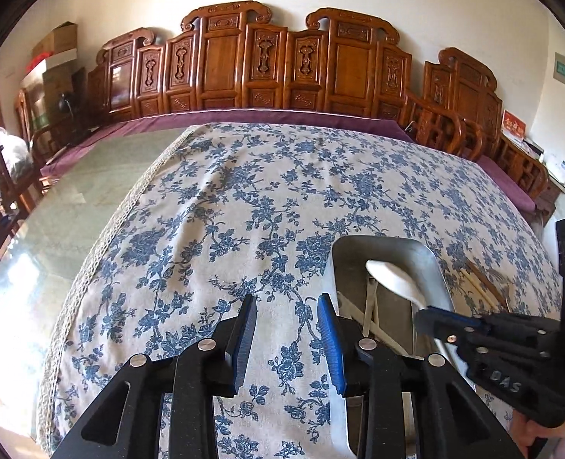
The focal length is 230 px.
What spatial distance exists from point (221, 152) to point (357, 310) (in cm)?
41.3

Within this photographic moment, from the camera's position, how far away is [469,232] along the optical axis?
1.098 feet

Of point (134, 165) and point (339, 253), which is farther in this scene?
point (134, 165)

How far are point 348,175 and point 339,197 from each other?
0.295ft

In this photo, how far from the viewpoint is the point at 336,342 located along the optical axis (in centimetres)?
7.6

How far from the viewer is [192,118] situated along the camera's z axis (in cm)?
102.4

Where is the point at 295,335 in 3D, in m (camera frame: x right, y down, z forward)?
(0.012, 0.102, 0.208)

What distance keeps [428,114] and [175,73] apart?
1.366 m

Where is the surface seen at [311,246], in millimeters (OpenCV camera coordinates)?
(36, 21, 292)

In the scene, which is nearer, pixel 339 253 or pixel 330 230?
pixel 339 253

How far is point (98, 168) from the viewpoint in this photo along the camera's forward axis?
1.489ft

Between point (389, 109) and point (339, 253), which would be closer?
point (339, 253)

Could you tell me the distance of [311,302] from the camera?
0.236m

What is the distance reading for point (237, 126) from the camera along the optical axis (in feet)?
1.951

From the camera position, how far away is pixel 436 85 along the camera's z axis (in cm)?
97.1

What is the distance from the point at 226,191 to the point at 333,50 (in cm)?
113.5

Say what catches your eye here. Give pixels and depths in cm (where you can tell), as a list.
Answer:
- fork (503, 280)
- blue-flowered tablecloth (250, 212): 33.4 cm
- tray (438, 280): 20.3 cm
- white spoon (394, 282): 16.9 cm

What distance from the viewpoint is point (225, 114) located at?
1.054 metres
